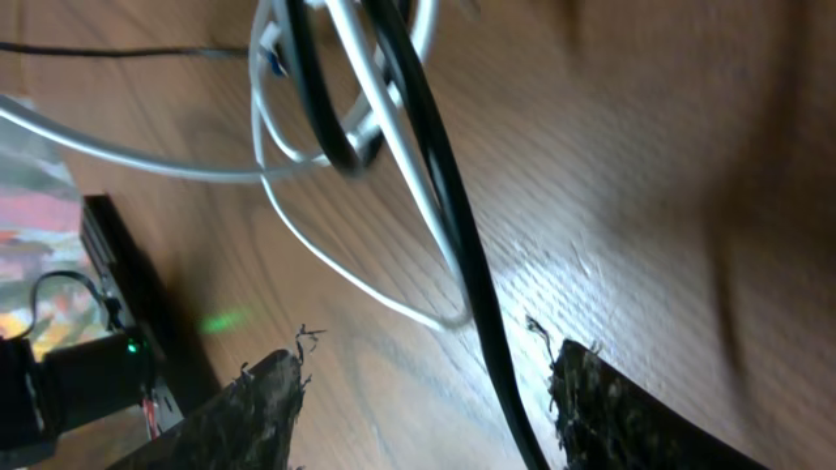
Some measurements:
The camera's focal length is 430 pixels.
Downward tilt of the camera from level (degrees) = 50
